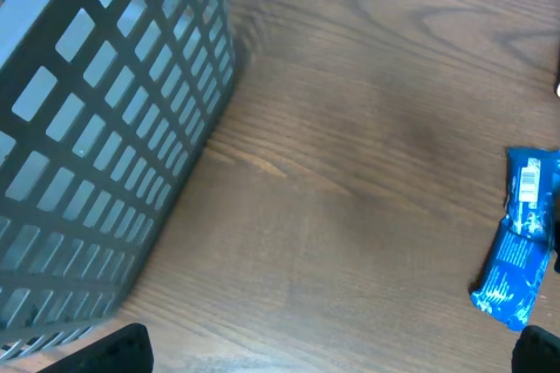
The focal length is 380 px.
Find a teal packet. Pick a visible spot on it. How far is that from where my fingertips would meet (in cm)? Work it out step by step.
Where the fingertips would meet: at (326, 347), depth ≈ 9.5 cm
Teal packet: at (506, 294), depth ≈ 36.8 cm
Ahead = object depth − fingertip depth = 36.8 − 9.5 = 27.3 cm
Right of the fingertips ≈ 17.1 cm
Down from the fingertips ≈ 4.7 cm
Total distance = √(ahead² + right² + down²) = √(27.3² + 17.1² + 4.7²) = 32.6 cm
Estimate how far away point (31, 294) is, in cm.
23.4
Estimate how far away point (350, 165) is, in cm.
42.8
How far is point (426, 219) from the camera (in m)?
0.41
